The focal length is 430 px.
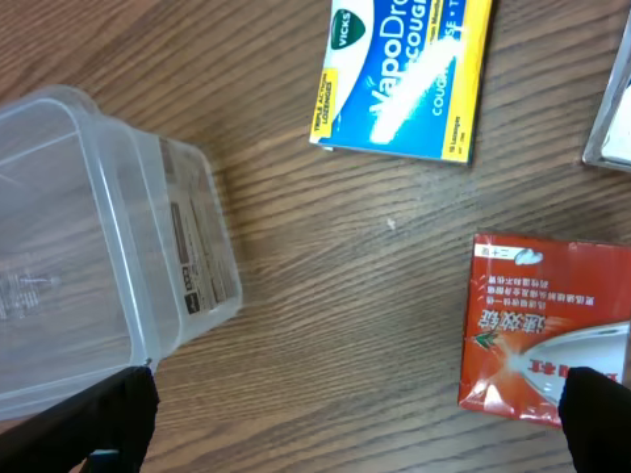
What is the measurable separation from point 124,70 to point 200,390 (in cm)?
22.1

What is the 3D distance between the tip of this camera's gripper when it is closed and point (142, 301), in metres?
0.113

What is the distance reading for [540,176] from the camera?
0.209m

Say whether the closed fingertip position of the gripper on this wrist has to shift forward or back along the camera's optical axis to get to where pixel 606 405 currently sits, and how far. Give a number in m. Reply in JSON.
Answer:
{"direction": "back", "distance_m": 0.021}

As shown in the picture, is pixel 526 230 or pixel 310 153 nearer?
pixel 526 230

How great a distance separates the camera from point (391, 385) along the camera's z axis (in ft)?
0.803

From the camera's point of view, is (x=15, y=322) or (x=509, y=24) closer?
(x=509, y=24)

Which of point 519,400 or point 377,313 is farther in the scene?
point 377,313

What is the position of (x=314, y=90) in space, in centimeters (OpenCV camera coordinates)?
(0.0, -8.6, 25.0)

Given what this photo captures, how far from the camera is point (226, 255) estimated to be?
256 mm

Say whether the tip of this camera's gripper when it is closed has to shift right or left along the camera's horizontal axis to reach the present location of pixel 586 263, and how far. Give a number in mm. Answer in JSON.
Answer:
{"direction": "right", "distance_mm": 113}

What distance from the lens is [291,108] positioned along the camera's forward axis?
256mm

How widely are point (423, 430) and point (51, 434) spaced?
21.5cm

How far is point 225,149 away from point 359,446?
0.655 ft

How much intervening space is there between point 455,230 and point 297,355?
122mm

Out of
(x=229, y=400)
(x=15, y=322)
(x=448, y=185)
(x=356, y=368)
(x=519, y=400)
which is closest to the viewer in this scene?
(x=519, y=400)

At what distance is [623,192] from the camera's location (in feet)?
0.644

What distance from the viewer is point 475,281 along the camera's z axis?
0.196 meters

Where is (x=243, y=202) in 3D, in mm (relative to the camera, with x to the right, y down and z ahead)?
(-44, -21, 271)

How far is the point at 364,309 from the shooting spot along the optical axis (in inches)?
9.74

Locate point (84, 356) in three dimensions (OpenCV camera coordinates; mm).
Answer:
(-167, 88, 324)

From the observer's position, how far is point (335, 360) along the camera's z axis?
25.6 centimetres

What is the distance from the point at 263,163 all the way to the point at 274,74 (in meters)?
0.054

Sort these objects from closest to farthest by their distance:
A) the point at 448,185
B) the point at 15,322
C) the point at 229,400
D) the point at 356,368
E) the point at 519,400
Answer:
1. the point at 519,400
2. the point at 448,185
3. the point at 356,368
4. the point at 229,400
5. the point at 15,322

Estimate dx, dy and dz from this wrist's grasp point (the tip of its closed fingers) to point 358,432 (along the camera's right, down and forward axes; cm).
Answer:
(1.8, 8.3, 15.9)

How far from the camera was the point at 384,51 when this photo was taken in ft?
0.662

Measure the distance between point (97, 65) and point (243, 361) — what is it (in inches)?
8.88
